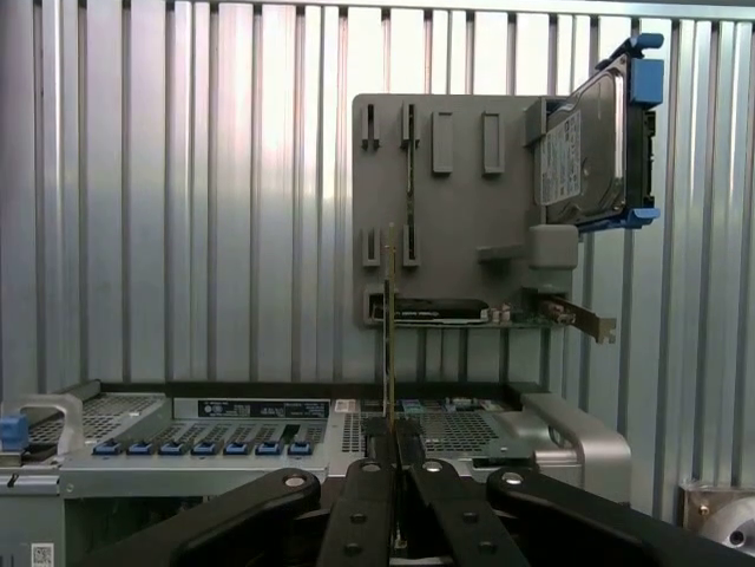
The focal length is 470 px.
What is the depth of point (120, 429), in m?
0.335
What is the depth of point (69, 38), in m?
0.422
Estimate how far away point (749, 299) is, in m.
0.454
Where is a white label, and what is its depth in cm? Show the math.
Position in the image: (559, 148)
Edge pixels: (559, 201), (561, 122)
Size in pixels = √((561 − 559)² + (201 − 122)²) = 79 px
Physical size ≈ 6.2 cm
Depth = focal length × physical size ÷ size in pixels = 470 × 6.2 ÷ 79 = 36.9 cm
